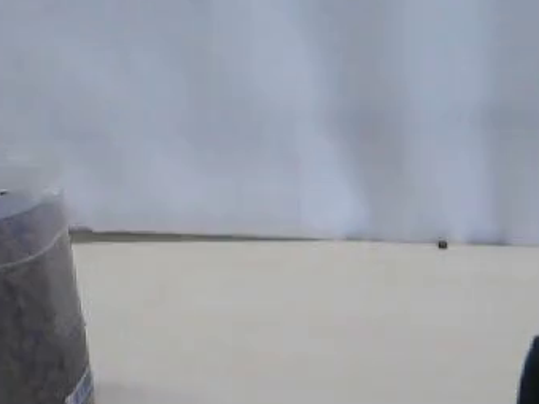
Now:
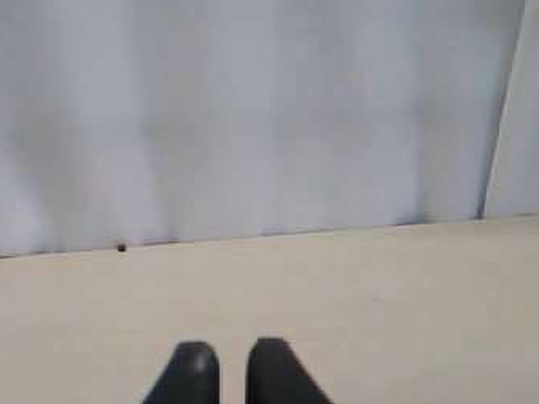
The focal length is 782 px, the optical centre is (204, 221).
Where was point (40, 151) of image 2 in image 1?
[368, 138]
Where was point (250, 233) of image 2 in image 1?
out of view
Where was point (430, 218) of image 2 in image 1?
out of view
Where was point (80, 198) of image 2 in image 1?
[404, 189]
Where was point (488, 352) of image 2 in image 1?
out of view
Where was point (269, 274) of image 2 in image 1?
out of view
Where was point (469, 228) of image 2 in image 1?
out of view
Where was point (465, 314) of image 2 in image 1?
out of view
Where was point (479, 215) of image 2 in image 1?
out of view
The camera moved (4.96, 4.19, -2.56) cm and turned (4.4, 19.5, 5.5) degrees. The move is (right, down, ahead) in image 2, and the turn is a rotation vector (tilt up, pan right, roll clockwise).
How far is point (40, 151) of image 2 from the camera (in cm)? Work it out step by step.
Same point in image 1: (368, 138)
Lens distortion: small
Corrected for the turn = (368, 138) rotated by (-4.4, -19.5, -5.5) degrees = (93, 197)
Disparity in x = 93 - 40 = 53 px
Pixels from centre = 93 - 204 = -111 px
Depth = (focal length * move right - pixels from centre * move ahead) / disparity = (782 * 4.96 - (-111) * (-2.56)) / 53 = (3878.72 - 284.16) / 53 = 3594.56 / 53 = 67.8 cm
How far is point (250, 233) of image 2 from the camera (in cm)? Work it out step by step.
Same point in image 1: out of view, so can't triangulate
Estimated depth ≈ 76.3 cm
